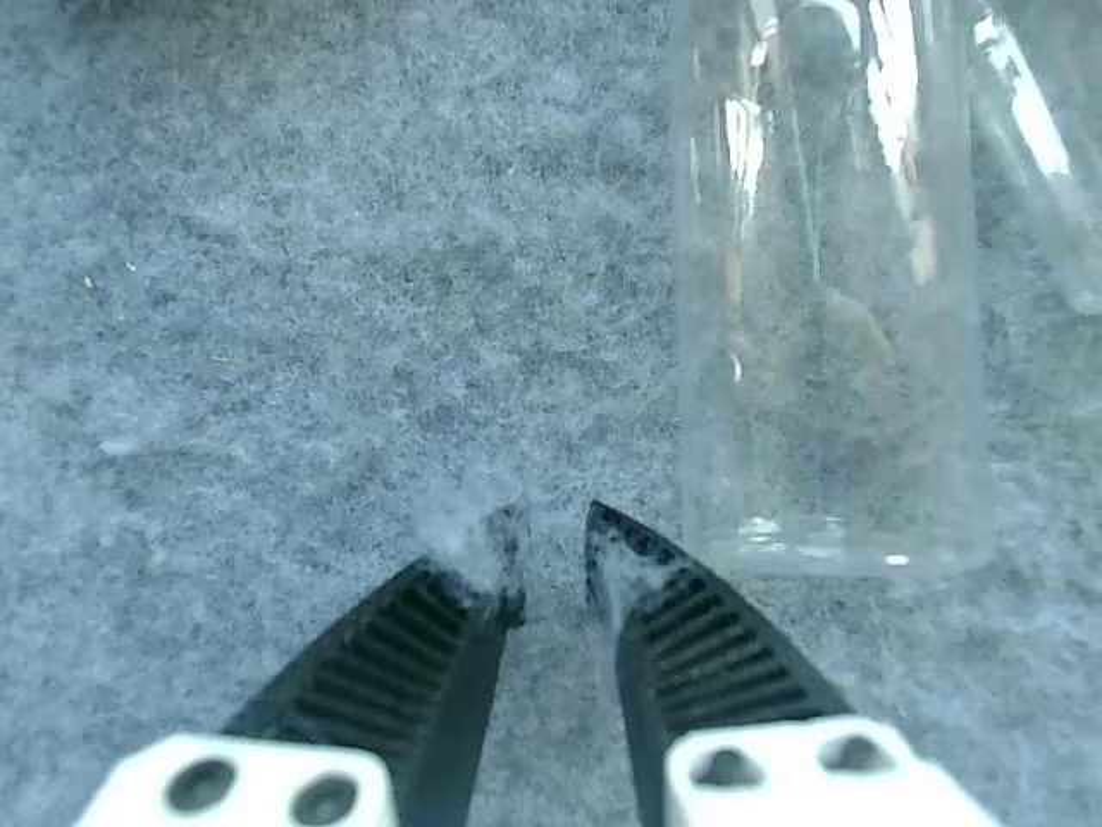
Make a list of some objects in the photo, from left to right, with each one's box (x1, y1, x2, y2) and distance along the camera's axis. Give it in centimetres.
- clear plastic bottle: [673, 0, 990, 574], 13.2 cm
- clear plastic tube: [964, 0, 1102, 315], 13.3 cm

